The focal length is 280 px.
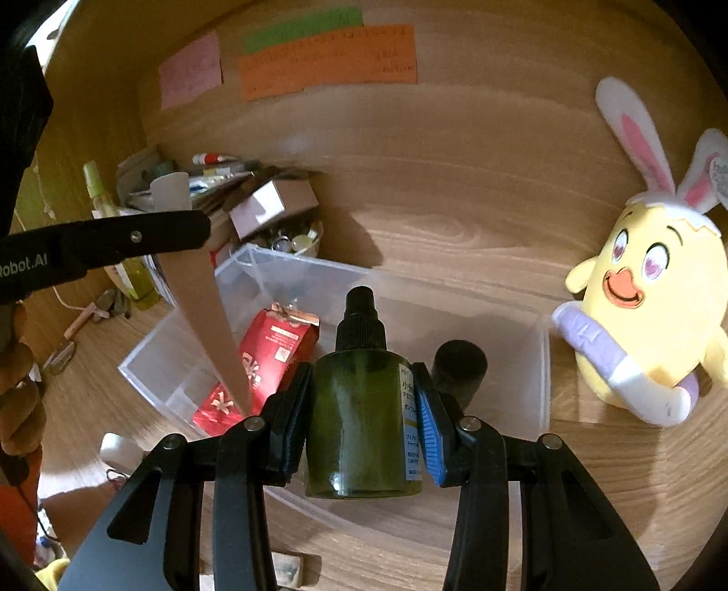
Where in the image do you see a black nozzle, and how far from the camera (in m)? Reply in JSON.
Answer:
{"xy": [360, 324], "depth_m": 0.116}

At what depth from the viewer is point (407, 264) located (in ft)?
1.079

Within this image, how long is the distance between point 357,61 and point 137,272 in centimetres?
36.3

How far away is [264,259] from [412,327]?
14.3 centimetres

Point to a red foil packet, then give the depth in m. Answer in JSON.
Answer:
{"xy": [259, 364], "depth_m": 0.217}

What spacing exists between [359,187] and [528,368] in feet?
0.794

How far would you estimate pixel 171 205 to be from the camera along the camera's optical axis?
0.109 meters

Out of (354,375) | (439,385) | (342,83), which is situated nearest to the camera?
(354,375)

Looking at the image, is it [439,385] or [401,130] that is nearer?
[439,385]

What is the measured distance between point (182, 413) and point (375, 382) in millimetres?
201

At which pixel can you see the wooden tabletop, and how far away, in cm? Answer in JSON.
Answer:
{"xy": [455, 205], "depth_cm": 26.2}

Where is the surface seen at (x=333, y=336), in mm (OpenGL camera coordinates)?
(-23, -31, -258)

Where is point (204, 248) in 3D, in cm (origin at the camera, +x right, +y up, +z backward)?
(-7.6, 2.6, -12.3)

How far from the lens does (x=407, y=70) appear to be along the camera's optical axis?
189mm

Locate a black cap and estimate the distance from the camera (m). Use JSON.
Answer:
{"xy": [459, 368], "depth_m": 0.118}

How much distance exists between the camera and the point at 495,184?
0.231 meters

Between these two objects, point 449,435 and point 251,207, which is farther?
point 251,207

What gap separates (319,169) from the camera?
29.1 centimetres

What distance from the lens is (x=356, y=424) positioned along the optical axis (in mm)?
81

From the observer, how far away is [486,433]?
0.227 feet

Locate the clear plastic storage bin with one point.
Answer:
[543, 364]

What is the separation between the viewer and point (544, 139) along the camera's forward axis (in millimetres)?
181
